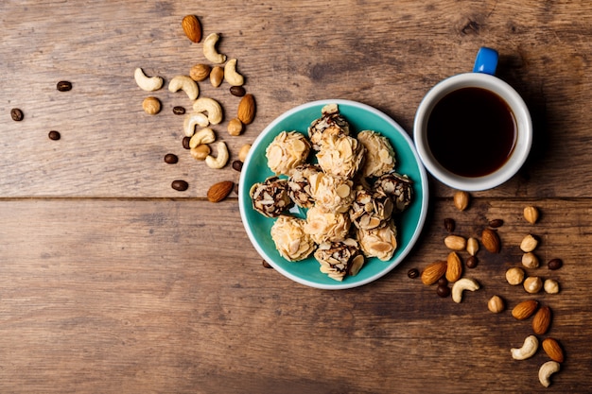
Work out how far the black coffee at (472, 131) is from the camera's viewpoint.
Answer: The camera is separated from the black coffee at (472, 131) by 69.4 cm.
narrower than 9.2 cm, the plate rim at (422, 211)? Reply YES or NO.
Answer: NO
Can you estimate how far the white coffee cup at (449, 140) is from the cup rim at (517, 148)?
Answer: The distance separating the cup rim at (517, 148) and the white coffee cup at (449, 140) is roughly 5.1 cm.
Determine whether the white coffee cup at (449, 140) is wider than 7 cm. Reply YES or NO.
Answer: YES
